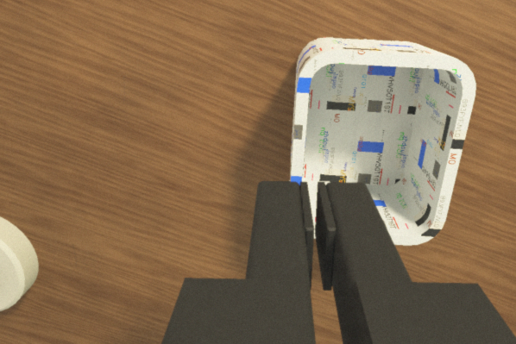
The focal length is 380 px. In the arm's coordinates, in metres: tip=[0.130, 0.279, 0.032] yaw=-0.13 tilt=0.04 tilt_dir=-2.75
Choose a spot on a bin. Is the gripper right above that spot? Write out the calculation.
Bin: pixel (382, 127)
Spot straight below the gripper: (304, 121)
Offset right in the picture ~ 0.056 m
Offset up in the picture ~ -0.022 m
Picture right, in the arm's axes = (cos(yaw), sin(yaw)) = (cos(-0.13), sin(-0.13)) = (0.992, -0.130)
Picture up, in the arm's axes = (-sin(yaw), cos(yaw)) = (0.130, 0.992)
Move = offset right * picture right + offset up * picture up = 0.056 * (0.992, -0.130) + (-0.022) * (0.130, 0.992) = (0.053, -0.029) m
Target = tip + move = (0.130, 0.279) + (0.053, -0.029) = (0.183, 0.250) m
Distance to move = sqrt(0.053**2 + (-0.029)**2) = 0.060 m
Lined up (within 0.02 m)? 0.060 >= 0.02, so no
